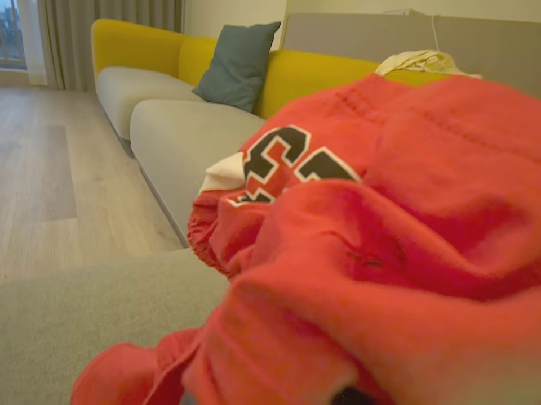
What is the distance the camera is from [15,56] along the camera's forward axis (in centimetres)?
249.9

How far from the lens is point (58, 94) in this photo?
243.6 centimetres

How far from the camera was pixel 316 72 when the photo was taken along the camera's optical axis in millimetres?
1067

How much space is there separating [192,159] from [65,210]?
2.004 feet

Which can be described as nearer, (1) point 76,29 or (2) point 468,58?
(2) point 468,58

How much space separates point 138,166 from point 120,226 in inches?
21.20

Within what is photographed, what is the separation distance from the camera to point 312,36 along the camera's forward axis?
54.73 inches

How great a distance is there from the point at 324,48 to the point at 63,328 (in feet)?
4.758

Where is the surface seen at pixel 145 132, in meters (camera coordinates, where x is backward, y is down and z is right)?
(-1.070, -0.268, -0.480)

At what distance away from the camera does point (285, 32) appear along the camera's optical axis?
154.9 centimetres

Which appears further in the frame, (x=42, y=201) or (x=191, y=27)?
(x=191, y=27)

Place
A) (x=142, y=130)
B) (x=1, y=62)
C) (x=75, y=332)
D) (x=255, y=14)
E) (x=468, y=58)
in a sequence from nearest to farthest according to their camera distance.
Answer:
(x=75, y=332) < (x=468, y=58) < (x=142, y=130) < (x=255, y=14) < (x=1, y=62)

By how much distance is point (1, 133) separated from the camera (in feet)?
4.884

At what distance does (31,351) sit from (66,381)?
0.047 metres

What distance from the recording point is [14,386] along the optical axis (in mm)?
191

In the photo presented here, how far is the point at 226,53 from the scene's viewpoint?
1372mm

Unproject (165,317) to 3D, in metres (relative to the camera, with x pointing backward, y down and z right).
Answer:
(-0.255, 0.105, -0.095)

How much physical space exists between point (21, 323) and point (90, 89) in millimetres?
3179

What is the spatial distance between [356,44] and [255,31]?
473 millimetres

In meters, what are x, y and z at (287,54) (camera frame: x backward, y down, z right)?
(-1.240, -0.667, 0.075)

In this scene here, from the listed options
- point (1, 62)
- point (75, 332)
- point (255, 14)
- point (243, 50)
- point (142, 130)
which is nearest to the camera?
point (75, 332)

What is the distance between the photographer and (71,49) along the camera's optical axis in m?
2.537

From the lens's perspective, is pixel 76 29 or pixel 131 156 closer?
pixel 131 156
